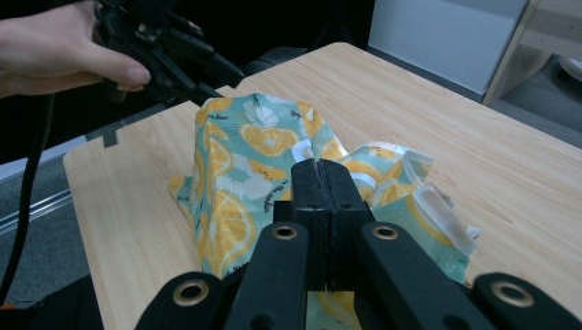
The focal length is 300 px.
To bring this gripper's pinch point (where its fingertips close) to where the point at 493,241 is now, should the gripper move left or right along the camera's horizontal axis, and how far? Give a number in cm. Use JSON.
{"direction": "right", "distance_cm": 21.2}

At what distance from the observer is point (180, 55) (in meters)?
0.311

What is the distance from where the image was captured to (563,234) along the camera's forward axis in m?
0.322

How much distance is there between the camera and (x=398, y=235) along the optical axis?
0.225 ft

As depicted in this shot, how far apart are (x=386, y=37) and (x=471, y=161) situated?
1.432 meters

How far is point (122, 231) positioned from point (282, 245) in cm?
36.1

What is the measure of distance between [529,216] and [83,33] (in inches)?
19.65

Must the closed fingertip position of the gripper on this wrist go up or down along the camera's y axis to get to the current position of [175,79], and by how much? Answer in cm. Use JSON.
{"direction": "up", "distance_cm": 8.9}

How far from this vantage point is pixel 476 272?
298 mm

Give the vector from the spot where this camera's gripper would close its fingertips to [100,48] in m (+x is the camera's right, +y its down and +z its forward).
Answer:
(-0.179, -0.110, 0.153)

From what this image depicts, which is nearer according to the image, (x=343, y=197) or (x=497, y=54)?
(x=343, y=197)

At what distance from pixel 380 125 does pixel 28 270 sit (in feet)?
4.230

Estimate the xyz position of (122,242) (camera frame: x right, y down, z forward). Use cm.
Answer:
(-19.7, 9.1, 34.8)

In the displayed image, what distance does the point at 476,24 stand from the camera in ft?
4.112

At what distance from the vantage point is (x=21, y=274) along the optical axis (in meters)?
1.038

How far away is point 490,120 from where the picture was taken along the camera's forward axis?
18.21 inches

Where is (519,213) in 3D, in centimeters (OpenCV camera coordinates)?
(26.6, 5.7, 34.3)

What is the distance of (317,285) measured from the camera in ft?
0.266

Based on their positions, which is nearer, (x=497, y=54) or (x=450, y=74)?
(x=497, y=54)

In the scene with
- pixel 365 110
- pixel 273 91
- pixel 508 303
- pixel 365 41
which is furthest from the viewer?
pixel 365 41

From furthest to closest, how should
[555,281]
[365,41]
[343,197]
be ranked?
1. [365,41]
2. [555,281]
3. [343,197]

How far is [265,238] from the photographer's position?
69 mm

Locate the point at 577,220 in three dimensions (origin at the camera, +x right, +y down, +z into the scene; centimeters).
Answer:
(32.2, 6.3, 33.3)

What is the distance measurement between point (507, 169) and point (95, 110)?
4.624 ft

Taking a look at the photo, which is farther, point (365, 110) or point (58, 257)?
point (58, 257)

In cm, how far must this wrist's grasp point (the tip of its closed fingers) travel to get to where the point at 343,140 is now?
34.6

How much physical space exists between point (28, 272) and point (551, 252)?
4.676 feet
